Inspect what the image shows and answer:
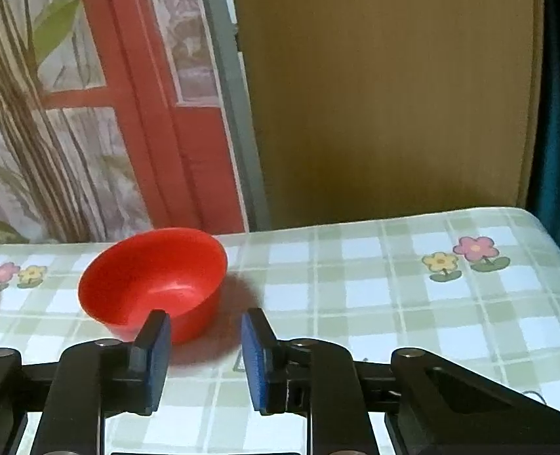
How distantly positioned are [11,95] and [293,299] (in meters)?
0.35

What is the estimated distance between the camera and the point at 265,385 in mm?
96

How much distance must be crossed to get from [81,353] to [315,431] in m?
0.05

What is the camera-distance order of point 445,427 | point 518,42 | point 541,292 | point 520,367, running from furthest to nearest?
point 518,42 → point 541,292 → point 520,367 → point 445,427

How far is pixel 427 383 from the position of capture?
8.1 cm

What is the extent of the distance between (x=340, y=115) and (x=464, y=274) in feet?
0.65

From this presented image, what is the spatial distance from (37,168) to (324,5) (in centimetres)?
35.4

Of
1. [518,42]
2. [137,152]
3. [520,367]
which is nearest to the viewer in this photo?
[520,367]

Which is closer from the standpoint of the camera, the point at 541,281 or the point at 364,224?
the point at 541,281

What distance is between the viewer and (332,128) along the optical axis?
1.595 ft

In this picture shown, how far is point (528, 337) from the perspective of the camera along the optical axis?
12.80 inches

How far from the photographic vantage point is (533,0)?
14.48 inches

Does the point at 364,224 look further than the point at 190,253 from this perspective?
Yes

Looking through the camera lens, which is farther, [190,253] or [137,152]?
[137,152]

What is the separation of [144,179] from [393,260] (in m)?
0.26

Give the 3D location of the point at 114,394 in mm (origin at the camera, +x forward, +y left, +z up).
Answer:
(89, 32, -34)

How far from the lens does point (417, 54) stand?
0.43 m

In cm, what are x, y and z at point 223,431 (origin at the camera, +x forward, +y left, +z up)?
(29.7, 3.3, -13.2)

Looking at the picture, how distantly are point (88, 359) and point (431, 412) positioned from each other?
6.2 cm

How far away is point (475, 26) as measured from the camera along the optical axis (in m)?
0.40

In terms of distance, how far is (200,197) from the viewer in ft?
1.64

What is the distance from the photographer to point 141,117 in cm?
45.4

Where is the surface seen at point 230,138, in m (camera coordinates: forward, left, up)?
(0.462, 0.047, 0.085)
